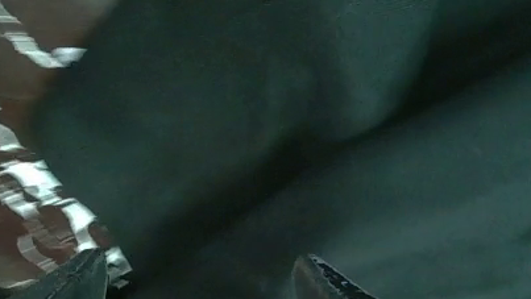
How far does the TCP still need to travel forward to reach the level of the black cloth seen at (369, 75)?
1.9 inches
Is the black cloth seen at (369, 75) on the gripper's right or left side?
Right
